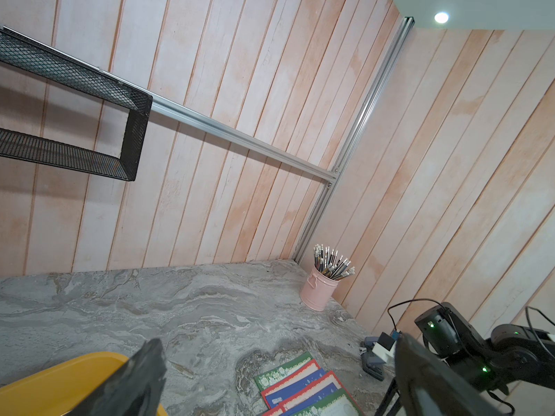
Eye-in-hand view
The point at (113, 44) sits 40.9 centimetres from the camera.
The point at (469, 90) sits 68.6 centimetres from the camera.
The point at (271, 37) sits 58.0 centimetres from the camera.
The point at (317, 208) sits 95.7 centimetres from the camera.
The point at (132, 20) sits 41.2 centimetres from the camera.
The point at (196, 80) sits 51.6 centimetres from the camera.
